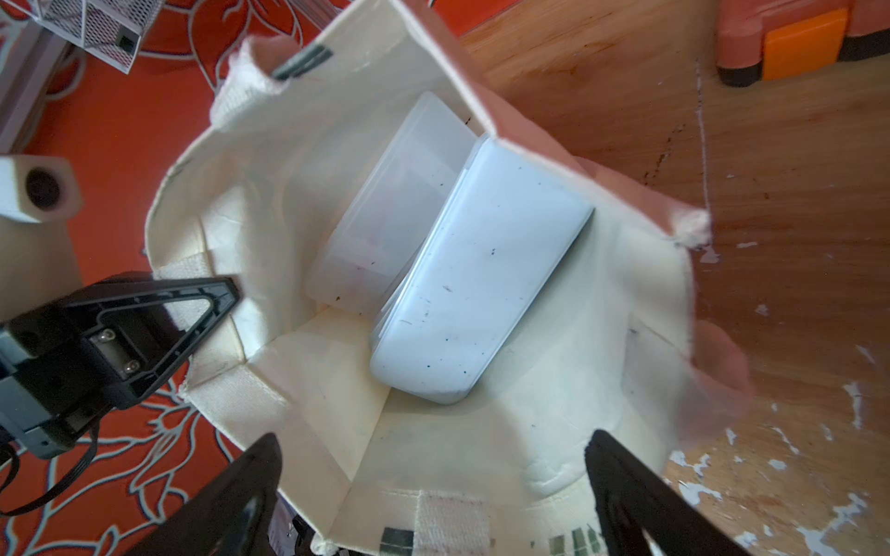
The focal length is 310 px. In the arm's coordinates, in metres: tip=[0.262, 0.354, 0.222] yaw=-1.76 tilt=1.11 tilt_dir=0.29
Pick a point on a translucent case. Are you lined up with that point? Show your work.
Translucent case: at (399, 201)
Going straight down, the gripper lands at: (586, 444)
Offset right in the picture ≈ -0.093 m
Offset up in the picture ≈ 0.167 m
Picture right, in the arm's axes = (cos(yaw), sin(yaw)) = (cos(-1.76), sin(-1.76)) = (-0.188, -0.982)
Picture up, in the arm's axes = (-sin(yaw), cos(yaw)) = (0.982, -0.188)
Move = offset right × picture right + offset up × picture up = -0.093 × (-0.188, -0.982) + 0.167 × (0.982, -0.188) = (0.181, 0.060) m
Target = tip + move = (0.262, 0.354) + (0.181, 0.060) = (0.443, 0.414) m
Length of the move = √(0.181² + 0.060²) = 0.191 m
Lined up (within 0.02 m)? 0.191 ≥ 0.02, so no
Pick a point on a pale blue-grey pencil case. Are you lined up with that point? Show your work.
Pale blue-grey pencil case: at (481, 288)
Going straight down, the gripper lands at: (586, 444)
Offset right in the picture ≈ -0.045 m
Offset up in the picture ≈ 0.093 m
Picture right, in the arm's axes = (cos(yaw), sin(yaw)) = (cos(-1.76), sin(-1.76)) = (-0.188, -0.982)
Picture up, in the arm's axes = (-sin(yaw), cos(yaw)) = (0.982, -0.188)
Move = offset right × picture right + offset up × picture up = -0.045 × (-0.188, -0.982) + 0.093 × (0.982, -0.188) = (0.100, 0.027) m
Target = tip + move = (0.262, 0.354) + (0.100, 0.027) = (0.362, 0.381) m
Length of the move = √(0.100² + 0.027²) = 0.104 m
Lined up (within 0.02 m)? 0.104 ≥ 0.02, so no
